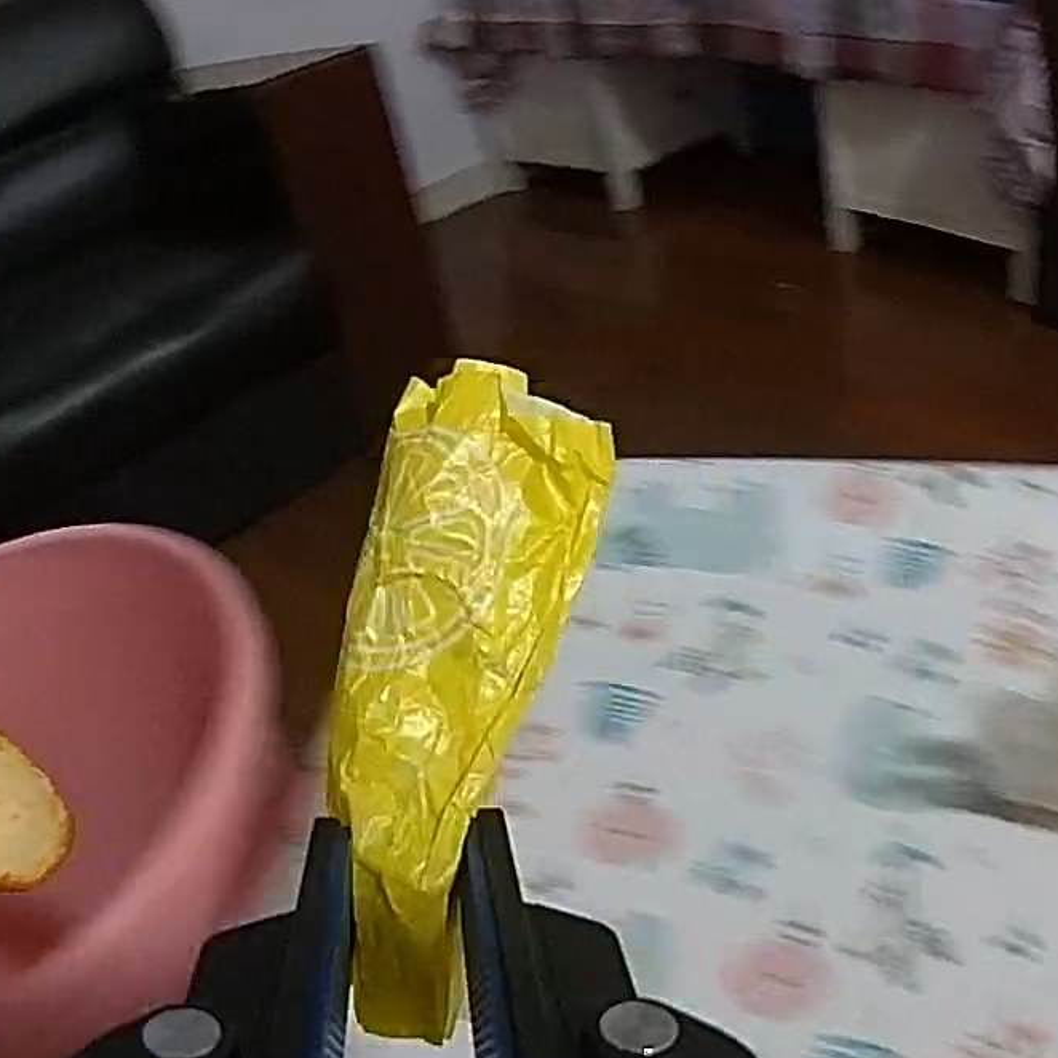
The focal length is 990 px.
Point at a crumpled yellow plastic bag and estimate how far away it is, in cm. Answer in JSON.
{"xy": [457, 635], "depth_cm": 12.3}
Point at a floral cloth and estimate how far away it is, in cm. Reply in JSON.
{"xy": [1057, 603], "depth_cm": 26.0}
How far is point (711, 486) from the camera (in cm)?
33.1
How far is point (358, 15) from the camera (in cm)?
175.7
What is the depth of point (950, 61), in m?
1.090
